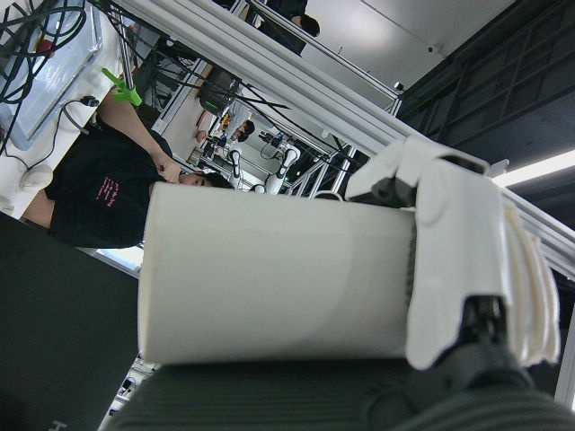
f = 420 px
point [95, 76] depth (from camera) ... 104.5 cm
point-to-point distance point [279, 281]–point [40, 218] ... 138.2 cm
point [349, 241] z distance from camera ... 11.1 cm
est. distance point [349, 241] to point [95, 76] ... 112.0 cm
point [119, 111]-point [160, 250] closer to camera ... Point [160, 250]
